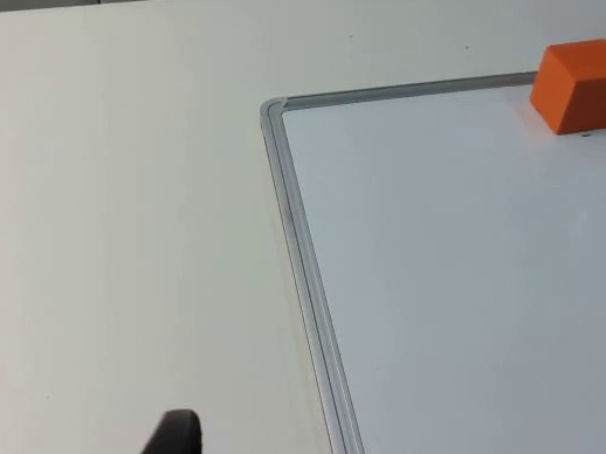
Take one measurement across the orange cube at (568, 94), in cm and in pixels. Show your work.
Physical size ≈ 6.9 cm
Endpoints: (568, 42), (568, 132)
Size in the image = 132 − 42 = 90 px
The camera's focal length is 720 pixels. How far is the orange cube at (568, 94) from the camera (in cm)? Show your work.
Depth = focal length × physical size / size in the image = 720 × 6.9 / 90 = 55.2 cm
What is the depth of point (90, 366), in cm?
44.6
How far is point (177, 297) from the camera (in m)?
0.481
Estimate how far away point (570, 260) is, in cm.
48.5
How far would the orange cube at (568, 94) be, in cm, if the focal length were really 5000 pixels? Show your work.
Depth = focal length × physical size / size in the image = 5000 × 6.9 / 90 = 383.3 cm
